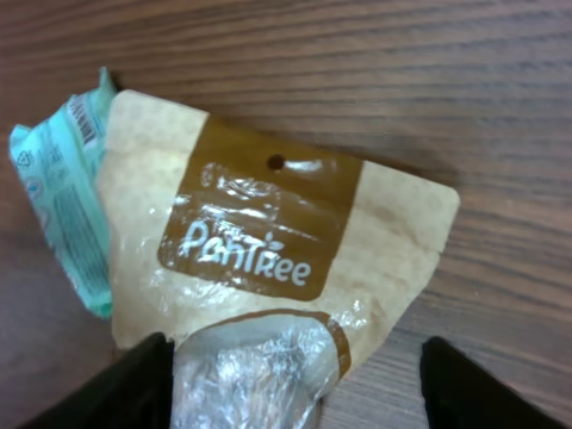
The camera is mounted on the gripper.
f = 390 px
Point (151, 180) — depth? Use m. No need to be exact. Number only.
0.16

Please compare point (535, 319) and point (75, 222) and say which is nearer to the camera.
point (535, 319)

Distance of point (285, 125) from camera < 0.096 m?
No.

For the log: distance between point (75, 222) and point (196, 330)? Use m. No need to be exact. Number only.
0.10

